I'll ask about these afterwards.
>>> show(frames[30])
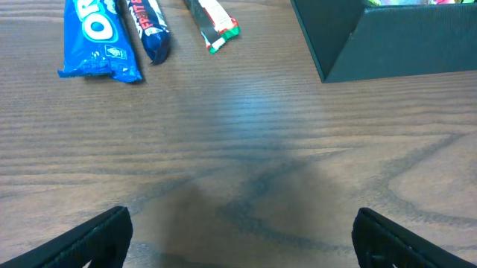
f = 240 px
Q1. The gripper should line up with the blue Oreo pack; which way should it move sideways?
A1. Left.

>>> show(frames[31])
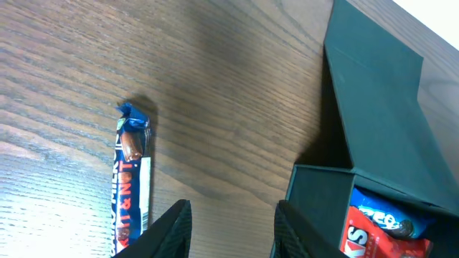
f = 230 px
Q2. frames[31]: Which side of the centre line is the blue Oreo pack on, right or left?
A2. Right.

